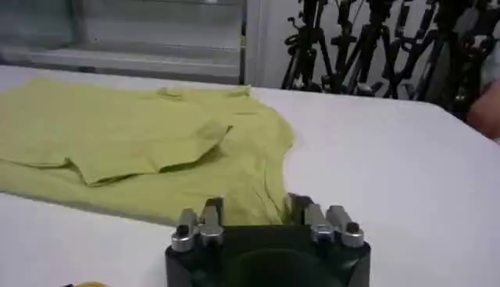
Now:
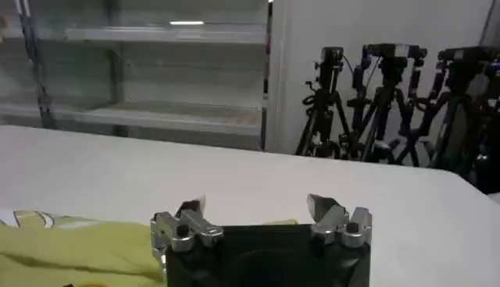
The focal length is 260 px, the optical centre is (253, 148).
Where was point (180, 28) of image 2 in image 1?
out of view
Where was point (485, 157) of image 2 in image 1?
[463, 97]
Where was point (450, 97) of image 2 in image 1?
[437, 35]
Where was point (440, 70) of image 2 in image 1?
[429, 6]
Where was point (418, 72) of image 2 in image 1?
[407, 7]
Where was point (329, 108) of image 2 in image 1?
[312, 45]
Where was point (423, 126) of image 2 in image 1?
[407, 68]
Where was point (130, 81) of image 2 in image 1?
[92, 18]
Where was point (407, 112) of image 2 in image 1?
[392, 53]
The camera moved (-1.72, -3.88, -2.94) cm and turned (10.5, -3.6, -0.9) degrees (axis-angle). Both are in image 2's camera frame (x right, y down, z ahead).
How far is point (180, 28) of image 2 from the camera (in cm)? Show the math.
Match in image 1: out of view, so can't triangulate
Depth: about 138.8 cm
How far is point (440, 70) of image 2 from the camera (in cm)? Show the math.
Match in image 1: (429, 6)
Lens distortion: small
With the camera's turn undone = (429, 6) rotated by (-10.5, 3.6, 0.9) degrees = (441, 61)
Parallax in y = 61 - 70 = -9 px, too small to triangulate
Depth: about 119.2 cm
